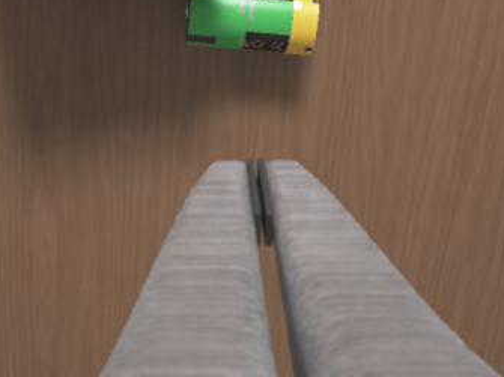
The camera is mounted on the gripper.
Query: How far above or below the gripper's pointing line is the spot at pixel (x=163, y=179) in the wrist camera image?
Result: Just 11.3 cm down.
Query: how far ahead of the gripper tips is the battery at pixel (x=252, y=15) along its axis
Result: Roughly 19.1 cm ahead of the tips.
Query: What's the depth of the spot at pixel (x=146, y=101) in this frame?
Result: It's roughly 37.7 cm from the lens.
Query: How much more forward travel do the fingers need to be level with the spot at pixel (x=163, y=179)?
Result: Something like 21.4 cm.
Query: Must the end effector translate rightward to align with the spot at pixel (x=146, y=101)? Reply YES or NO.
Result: NO
